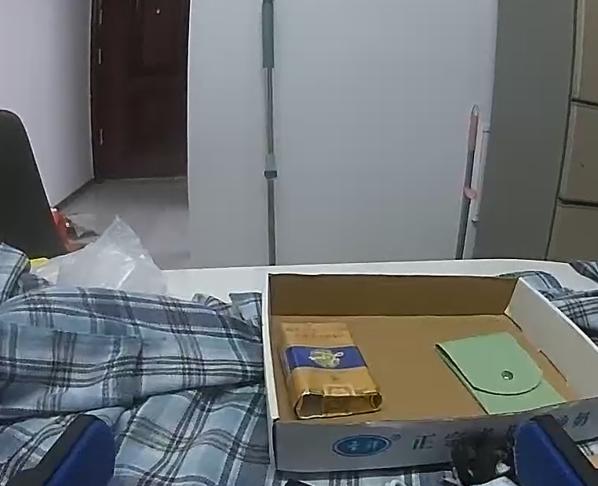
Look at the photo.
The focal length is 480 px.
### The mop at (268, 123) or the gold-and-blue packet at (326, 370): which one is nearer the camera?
The gold-and-blue packet is closest.

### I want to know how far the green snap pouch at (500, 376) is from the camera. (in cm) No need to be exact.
It's about 33 cm away.

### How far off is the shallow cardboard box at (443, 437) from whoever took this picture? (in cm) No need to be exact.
24 cm, roughly.

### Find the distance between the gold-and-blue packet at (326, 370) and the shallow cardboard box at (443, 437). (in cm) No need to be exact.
9 cm

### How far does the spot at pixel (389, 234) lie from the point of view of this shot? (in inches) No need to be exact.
That's 62 in.

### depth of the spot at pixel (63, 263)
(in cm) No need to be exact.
The depth is 37 cm.

